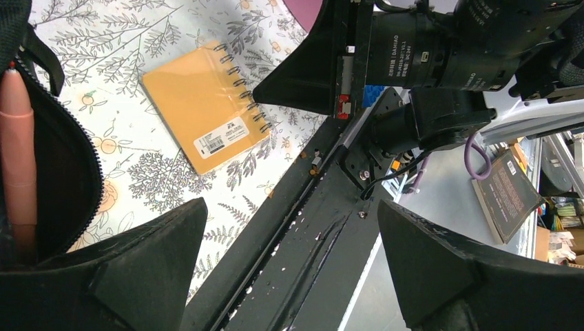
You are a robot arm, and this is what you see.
- Determine the left-right offset of the peach-coloured pen located at (17, 120) from the fingertips. I need it in m.
- left: 0.108 m
- How far laterally do the gripper fingers have to travel to be aligned with the yellow spiral notebook located at (200, 94)? I need it in m.
- left: 0.085 m
- After a 0.02 m push forward along its pointing axis, is the end effector still shy of the peach-coloured pen located at (17, 120)? Reply YES or NO.
- NO
- What's the distance from my viewpoint to the yellow spiral notebook located at (200, 94)? I need it in m.
- 0.275 m
